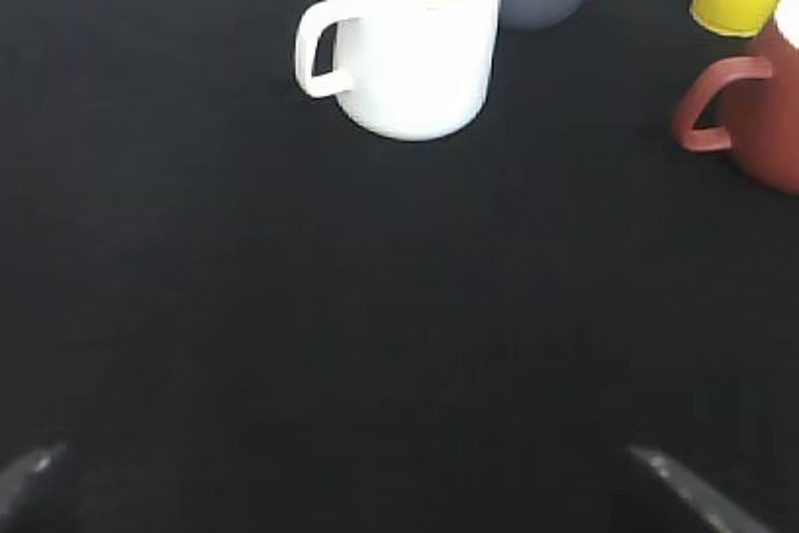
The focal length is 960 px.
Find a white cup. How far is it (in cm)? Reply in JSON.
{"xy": [416, 14], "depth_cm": 46.3}
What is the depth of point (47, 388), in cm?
38.9
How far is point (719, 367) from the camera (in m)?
0.415
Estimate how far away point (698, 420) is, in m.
0.394
